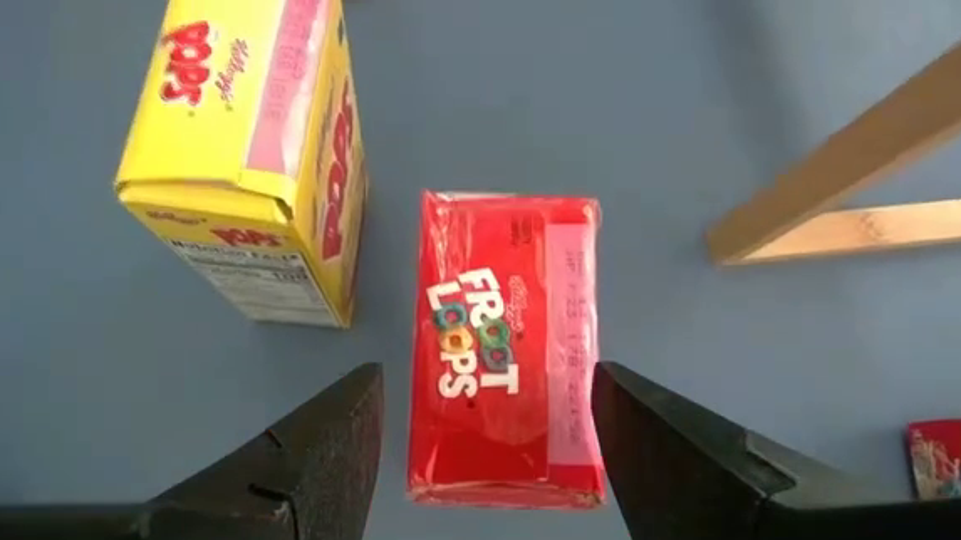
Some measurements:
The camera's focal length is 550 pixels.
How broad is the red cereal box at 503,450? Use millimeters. ~38 mm.
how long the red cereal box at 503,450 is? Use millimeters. ~65 mm.
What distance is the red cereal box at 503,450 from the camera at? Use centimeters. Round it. ~11 cm.
